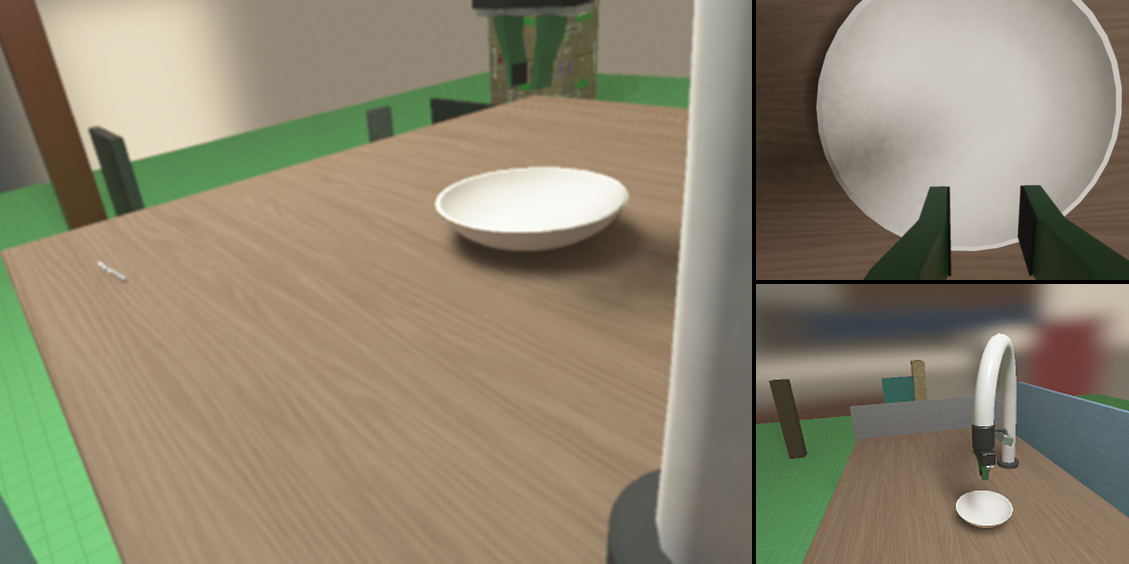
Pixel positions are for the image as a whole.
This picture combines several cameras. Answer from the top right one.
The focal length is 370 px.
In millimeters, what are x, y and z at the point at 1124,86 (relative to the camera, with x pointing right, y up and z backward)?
(114, 34, -232)

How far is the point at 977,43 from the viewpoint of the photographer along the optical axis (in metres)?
0.22

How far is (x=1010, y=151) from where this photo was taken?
24.1 centimetres

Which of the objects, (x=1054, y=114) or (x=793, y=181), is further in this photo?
(x=793, y=181)

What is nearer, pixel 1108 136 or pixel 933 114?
pixel 1108 136

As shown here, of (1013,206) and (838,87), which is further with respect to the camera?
(1013,206)

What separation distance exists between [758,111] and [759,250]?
4.17 inches

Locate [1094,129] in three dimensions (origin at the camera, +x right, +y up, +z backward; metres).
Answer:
(0.088, 0.006, -0.214)

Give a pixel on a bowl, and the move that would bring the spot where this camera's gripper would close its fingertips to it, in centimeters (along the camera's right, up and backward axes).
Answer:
(968, 109), offset (0.3, 4.1, -12.1)

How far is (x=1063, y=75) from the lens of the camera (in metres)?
0.22

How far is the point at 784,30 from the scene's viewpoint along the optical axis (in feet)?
0.72

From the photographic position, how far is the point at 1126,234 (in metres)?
0.27

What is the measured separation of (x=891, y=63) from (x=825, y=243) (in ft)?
0.47

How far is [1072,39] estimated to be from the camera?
20.1cm

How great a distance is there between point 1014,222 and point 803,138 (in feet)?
0.48

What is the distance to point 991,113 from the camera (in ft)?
0.76

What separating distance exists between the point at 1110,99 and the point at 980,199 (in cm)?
10.0

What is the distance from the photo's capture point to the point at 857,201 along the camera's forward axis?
0.712ft
